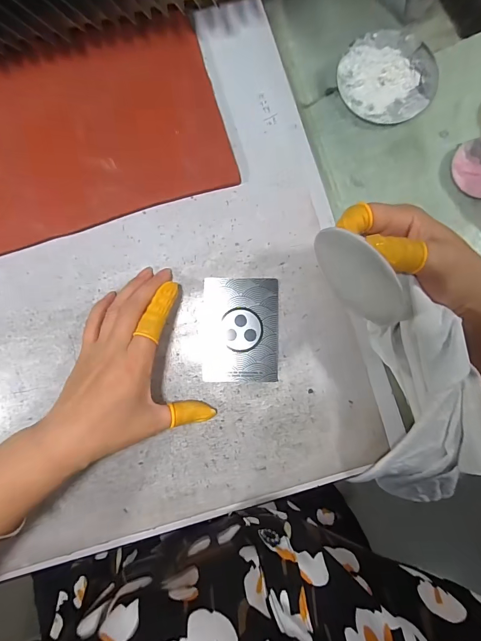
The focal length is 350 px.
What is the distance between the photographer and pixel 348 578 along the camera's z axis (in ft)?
0.586

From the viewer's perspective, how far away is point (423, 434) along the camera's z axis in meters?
0.239

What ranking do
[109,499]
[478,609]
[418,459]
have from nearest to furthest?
[478,609] < [418,459] < [109,499]

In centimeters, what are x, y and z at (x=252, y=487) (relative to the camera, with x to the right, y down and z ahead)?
(0.9, 13.7, 28.5)

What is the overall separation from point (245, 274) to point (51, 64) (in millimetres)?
259

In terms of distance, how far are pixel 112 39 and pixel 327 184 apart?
0.232 m

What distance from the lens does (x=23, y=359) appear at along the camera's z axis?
0.302 metres

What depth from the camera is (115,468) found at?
29.4 cm

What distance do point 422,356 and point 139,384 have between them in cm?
20.0

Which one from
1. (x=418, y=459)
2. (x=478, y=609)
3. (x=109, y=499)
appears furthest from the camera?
(x=109, y=499)

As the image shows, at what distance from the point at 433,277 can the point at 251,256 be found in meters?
0.140

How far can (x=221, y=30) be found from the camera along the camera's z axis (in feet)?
1.039

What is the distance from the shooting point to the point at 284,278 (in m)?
0.297

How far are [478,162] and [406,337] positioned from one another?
0.564 ft

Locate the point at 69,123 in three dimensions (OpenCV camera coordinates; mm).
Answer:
(-148, -170, 301)

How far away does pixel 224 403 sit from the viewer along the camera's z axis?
11.51 inches

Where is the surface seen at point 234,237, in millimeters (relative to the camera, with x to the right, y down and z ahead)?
(-5, -72, 301)

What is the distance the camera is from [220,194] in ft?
0.999

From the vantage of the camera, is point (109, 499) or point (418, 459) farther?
point (109, 499)

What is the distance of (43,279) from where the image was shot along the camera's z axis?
1.001ft

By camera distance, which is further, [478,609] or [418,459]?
[418,459]

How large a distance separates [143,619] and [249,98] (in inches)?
14.52
